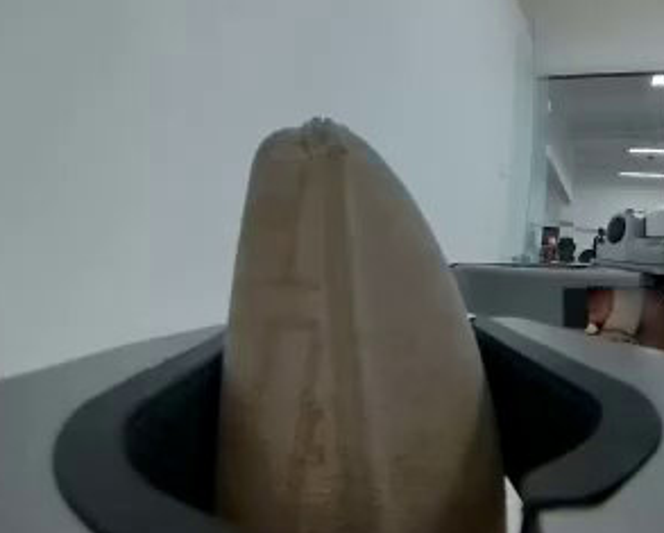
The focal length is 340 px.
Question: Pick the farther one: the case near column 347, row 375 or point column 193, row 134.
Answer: Point column 193, row 134 is the more distant one.

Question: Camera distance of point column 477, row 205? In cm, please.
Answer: The depth is 127.2cm.

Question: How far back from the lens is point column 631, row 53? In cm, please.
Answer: The depth is 155.3cm.

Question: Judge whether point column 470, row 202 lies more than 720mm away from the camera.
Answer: yes

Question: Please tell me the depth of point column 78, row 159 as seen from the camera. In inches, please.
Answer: About 13.3in from the camera.

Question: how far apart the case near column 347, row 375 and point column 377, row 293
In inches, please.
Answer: Roughly 0.7in.

